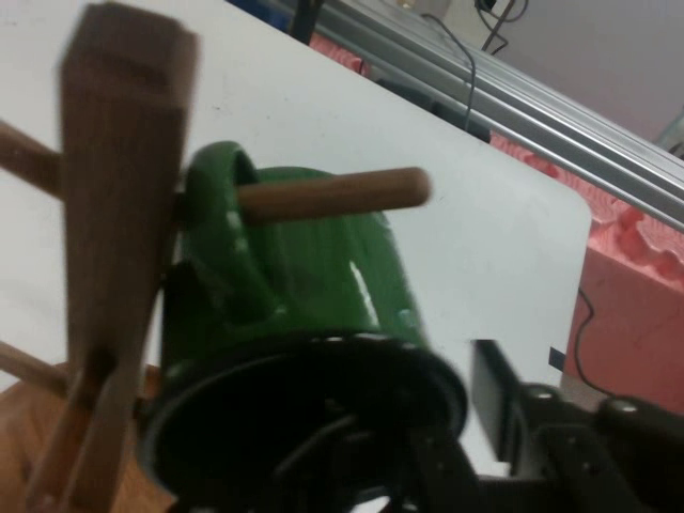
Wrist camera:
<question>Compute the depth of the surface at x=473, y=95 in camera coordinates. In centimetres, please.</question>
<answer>Roughly 85.5 cm from the viewpoint.</answer>
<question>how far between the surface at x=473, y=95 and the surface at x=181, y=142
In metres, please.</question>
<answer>About 0.770 m.</answer>
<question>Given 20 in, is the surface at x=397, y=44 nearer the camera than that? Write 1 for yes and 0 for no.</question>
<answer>0</answer>
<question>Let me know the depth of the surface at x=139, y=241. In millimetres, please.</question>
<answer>Somewhere near 159 mm.</answer>
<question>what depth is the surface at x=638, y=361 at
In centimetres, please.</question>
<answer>That's 117.6 cm.</answer>
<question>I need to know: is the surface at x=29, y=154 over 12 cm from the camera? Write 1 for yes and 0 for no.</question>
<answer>1</answer>
